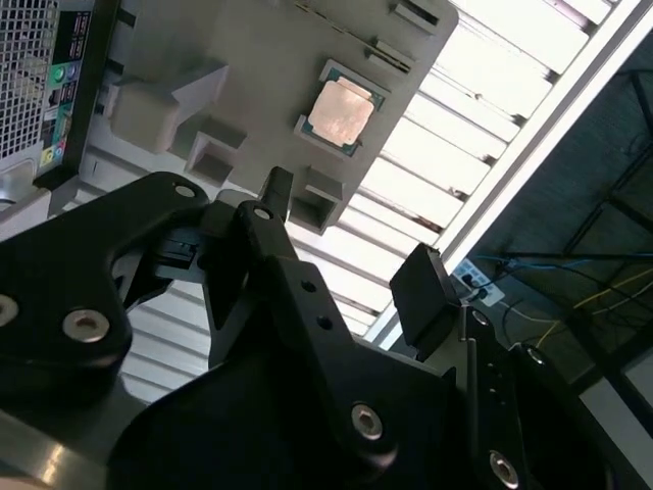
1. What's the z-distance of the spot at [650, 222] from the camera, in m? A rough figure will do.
1.23 meters
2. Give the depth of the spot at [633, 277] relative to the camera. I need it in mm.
1365 millimeters
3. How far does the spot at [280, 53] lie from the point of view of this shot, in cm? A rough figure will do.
31 centimeters
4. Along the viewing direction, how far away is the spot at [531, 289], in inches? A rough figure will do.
55 inches
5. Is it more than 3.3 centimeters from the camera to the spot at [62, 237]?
yes
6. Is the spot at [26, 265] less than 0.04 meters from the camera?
no
